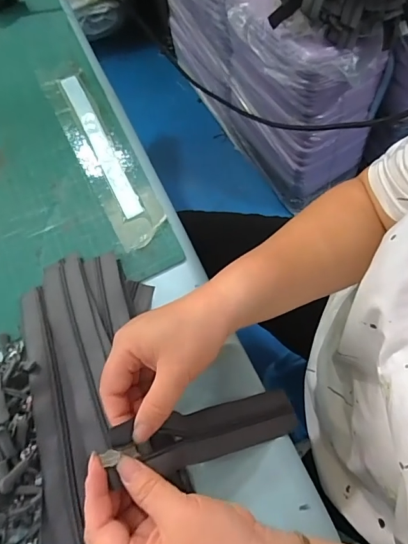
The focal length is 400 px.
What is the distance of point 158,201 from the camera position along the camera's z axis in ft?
1.434

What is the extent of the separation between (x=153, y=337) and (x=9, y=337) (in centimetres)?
18.0

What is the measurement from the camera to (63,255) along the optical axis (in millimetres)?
429

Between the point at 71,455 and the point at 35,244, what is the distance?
0.208 m

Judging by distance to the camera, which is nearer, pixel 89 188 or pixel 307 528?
pixel 307 528

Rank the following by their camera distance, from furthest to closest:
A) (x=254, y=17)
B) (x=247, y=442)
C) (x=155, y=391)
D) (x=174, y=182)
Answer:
(x=174, y=182) → (x=254, y=17) → (x=247, y=442) → (x=155, y=391)

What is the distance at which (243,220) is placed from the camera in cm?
62.0

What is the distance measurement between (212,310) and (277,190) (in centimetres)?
97.3

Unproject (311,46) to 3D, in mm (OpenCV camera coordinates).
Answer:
(229, -478, 793)

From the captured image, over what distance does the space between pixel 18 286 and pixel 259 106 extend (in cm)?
84.5

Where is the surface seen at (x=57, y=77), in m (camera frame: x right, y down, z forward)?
(-0.177, -0.243, 0.508)

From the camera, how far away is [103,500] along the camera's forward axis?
281mm

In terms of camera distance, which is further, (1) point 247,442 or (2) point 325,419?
(2) point 325,419

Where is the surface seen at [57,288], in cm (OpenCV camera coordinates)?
(-13.7, 1.4, 41.2)

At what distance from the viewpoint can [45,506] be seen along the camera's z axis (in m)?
0.343

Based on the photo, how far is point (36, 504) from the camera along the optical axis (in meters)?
0.347

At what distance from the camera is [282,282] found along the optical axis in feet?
1.088

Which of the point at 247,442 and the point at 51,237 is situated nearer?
the point at 247,442

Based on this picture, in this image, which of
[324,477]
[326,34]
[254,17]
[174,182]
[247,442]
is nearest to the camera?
[247,442]

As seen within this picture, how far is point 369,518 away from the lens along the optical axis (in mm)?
420

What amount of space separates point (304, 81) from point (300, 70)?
25mm

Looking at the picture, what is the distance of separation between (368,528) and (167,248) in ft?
1.178

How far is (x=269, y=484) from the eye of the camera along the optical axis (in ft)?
1.112
